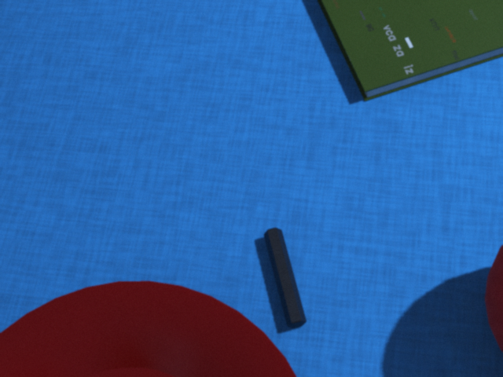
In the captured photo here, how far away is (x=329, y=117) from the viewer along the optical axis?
428 millimetres

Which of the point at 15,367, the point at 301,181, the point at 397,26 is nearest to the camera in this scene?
the point at 15,367

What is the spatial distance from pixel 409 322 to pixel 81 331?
0.152 meters

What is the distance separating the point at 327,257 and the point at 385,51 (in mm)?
120

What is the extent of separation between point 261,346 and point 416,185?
0.116 m

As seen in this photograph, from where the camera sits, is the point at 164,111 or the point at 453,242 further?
the point at 164,111

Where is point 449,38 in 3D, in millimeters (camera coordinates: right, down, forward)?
(106, -81, 431)

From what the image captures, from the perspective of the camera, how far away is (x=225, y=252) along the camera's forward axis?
15.63 inches

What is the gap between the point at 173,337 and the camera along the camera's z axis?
0.368 m

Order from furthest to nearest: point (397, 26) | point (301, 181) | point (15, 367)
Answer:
point (397, 26) > point (301, 181) > point (15, 367)

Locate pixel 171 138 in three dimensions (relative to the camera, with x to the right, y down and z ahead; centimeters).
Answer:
(-4.3, -2.7, 43.2)

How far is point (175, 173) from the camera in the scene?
0.421m

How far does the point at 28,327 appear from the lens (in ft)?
1.225

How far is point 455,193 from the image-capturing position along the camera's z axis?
1.307 ft

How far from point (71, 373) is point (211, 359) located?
0.066 metres

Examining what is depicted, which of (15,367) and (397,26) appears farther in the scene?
(397,26)

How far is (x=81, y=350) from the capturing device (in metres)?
0.371

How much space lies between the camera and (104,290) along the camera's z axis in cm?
37.7

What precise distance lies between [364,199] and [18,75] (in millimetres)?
213

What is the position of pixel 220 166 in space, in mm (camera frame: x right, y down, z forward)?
(-16, -12, 421)

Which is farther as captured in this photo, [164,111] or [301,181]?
[164,111]

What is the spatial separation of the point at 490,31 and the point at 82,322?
260mm

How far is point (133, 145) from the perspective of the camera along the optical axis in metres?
0.433
